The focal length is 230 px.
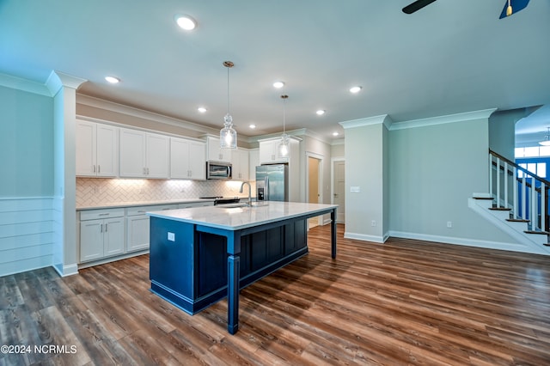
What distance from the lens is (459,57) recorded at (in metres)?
2.61

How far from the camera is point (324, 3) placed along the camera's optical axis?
184 centimetres

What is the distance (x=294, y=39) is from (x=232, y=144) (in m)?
1.47

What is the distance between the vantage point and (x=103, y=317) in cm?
213

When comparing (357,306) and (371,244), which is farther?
(371,244)

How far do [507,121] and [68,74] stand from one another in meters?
7.78

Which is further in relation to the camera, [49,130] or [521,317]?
[49,130]

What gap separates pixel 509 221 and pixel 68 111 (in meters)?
7.52

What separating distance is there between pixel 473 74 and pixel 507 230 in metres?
3.22

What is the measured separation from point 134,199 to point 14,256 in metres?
1.67

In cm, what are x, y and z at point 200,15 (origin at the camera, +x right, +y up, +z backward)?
(-64, 144, -195)

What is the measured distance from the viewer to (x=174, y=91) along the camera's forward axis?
356cm

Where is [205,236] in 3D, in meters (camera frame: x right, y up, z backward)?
(-0.70, -0.55, -2.32)

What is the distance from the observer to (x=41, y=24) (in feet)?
6.88

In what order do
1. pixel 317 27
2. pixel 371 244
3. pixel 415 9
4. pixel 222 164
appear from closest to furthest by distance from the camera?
1. pixel 415 9
2. pixel 317 27
3. pixel 371 244
4. pixel 222 164

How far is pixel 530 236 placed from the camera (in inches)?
162

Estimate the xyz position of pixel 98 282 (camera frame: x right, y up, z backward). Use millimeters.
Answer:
(-2248, -1263, -2902)

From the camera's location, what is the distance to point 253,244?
2982mm

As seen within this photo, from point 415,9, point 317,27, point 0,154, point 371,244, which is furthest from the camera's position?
point 371,244

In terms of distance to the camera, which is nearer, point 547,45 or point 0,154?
point 547,45

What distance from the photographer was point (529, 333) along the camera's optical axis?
1.92 metres

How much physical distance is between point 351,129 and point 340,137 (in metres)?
1.69

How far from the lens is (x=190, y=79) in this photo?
10.3 ft
